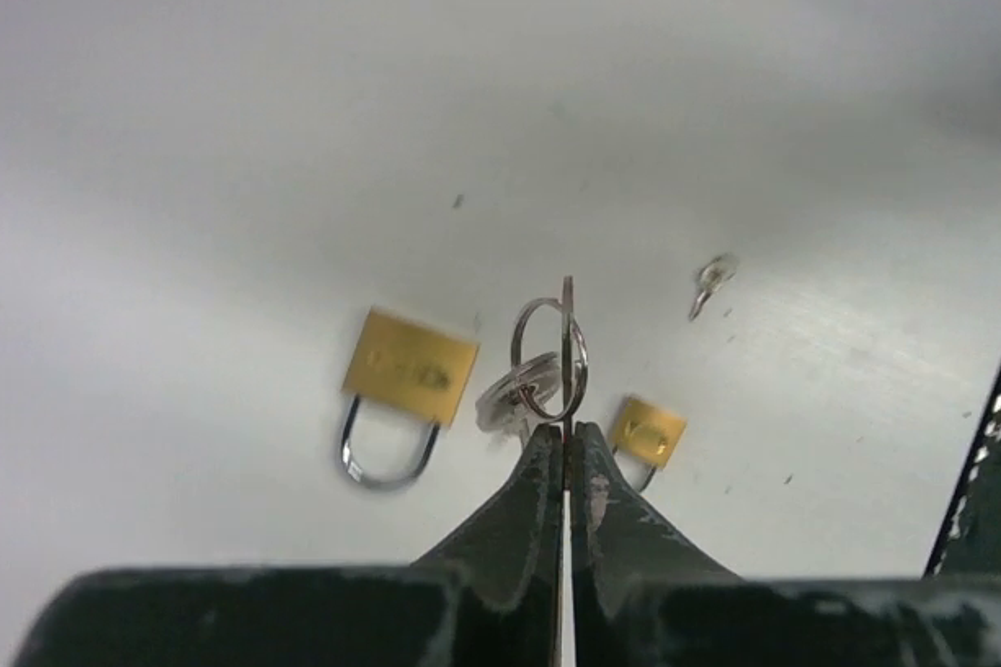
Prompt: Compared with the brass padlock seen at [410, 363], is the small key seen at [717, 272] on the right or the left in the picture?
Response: Right.

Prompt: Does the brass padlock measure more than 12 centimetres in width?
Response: No.

